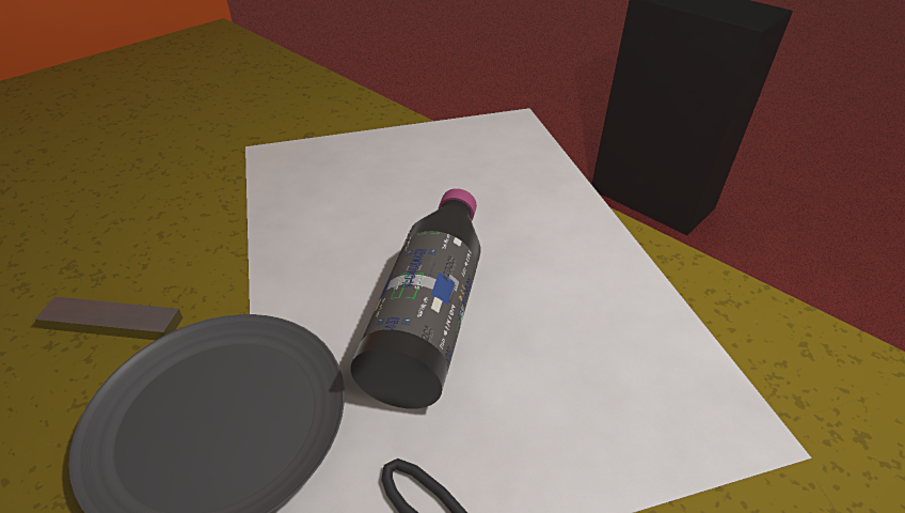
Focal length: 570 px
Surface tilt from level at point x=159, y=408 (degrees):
0
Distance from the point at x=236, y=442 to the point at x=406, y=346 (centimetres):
11.9
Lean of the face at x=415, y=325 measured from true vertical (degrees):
75
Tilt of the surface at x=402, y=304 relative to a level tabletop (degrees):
10
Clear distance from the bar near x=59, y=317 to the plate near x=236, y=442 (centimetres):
0.6
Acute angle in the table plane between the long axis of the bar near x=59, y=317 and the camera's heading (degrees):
83
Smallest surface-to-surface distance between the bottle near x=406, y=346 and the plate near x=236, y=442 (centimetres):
1.0
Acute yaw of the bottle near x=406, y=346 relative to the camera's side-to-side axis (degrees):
77
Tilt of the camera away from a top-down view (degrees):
48
